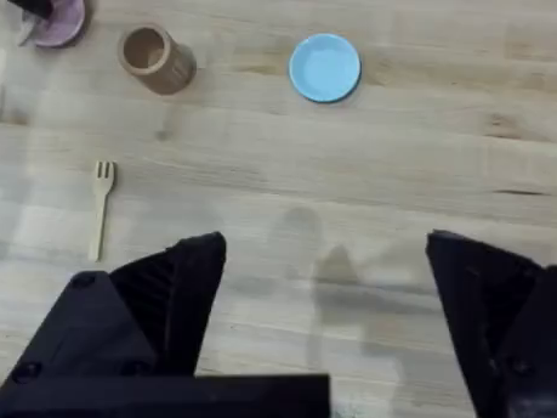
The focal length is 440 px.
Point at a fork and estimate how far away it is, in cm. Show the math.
Position in the image: (103, 178)
Edges: (100, 254), (104, 162)
Size in pixels = √((104 − 100)² + (254 − 162)²) = 92 px
Physical size ≈ 10.6 cm
Depth = focal length × physical size ÷ size in pixels = 440 × 10.6 ÷ 92 = 50.7 cm
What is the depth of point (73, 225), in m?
0.51
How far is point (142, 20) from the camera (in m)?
0.53
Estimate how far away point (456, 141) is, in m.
0.49
